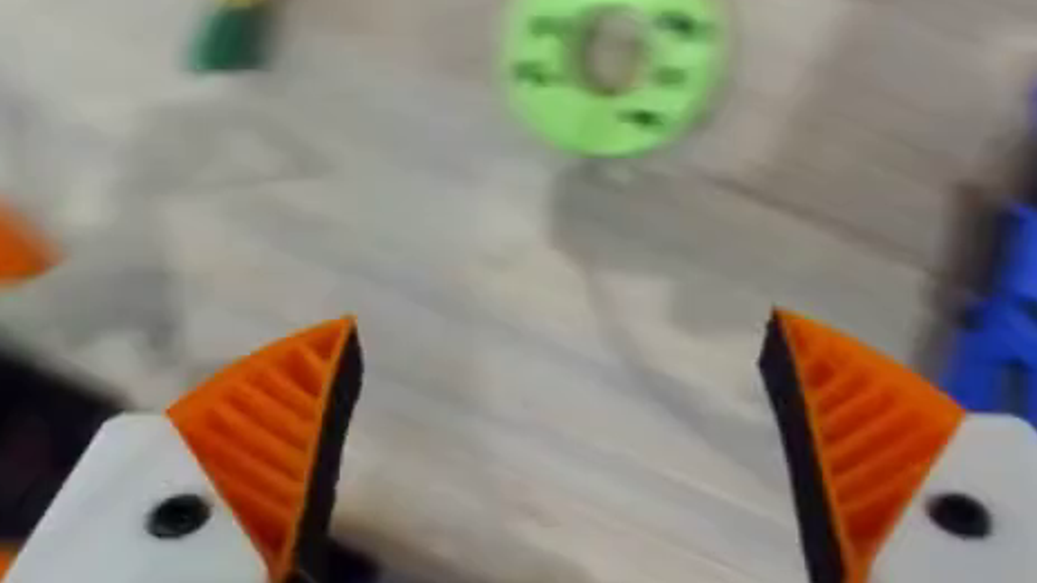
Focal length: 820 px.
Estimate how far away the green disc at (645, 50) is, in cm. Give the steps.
Physical size ≈ 9.2 cm
Endpoints: (504, 36), (724, 58)
Size in the image = √((724 − 504)² + (58 − 36)²) = 221 px
Depth = focal length × physical size ÷ size in the image = 820 × 9.2 ÷ 221 = 34.1 cm
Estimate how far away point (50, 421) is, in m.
0.479
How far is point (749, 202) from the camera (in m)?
0.363
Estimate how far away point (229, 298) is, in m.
0.441
